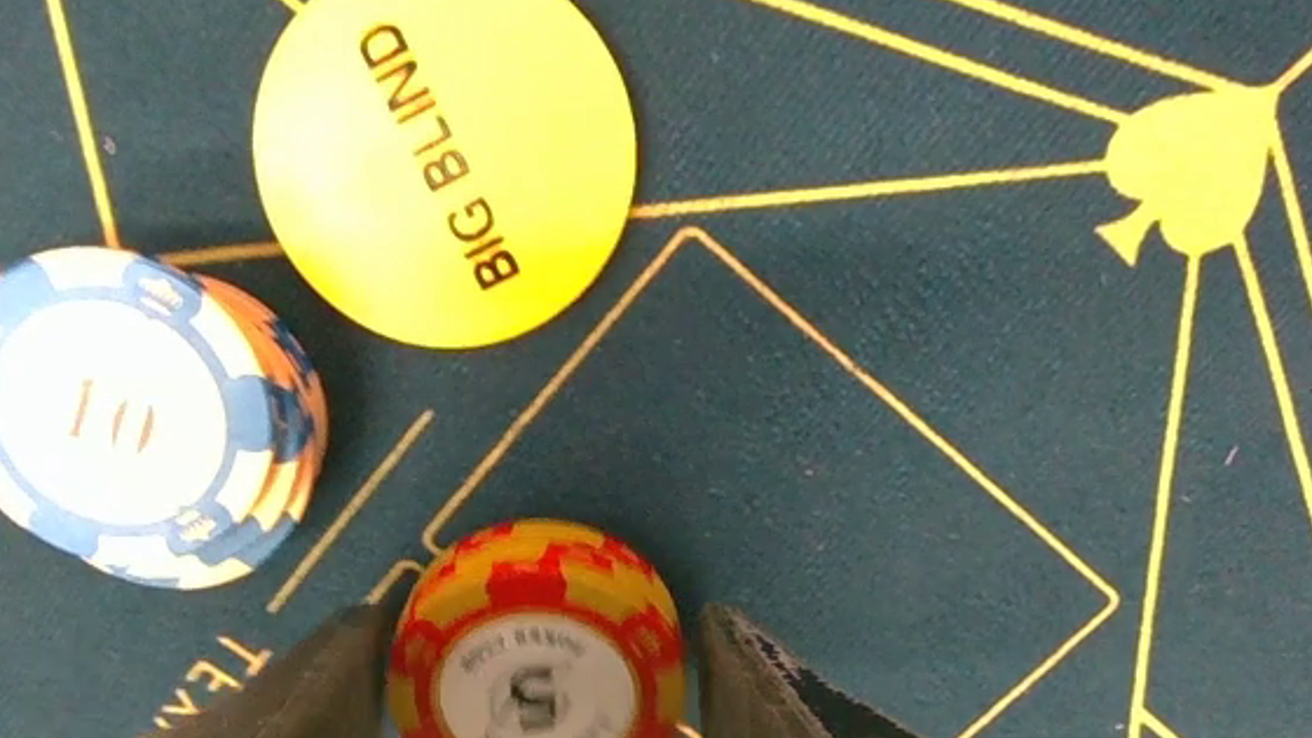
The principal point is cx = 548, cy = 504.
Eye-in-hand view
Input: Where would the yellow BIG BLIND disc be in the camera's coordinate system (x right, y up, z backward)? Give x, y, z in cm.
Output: (-1.3, 4.5, -12.7)
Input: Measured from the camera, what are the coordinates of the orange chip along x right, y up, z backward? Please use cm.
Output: (-0.1, -2.2, -13.7)
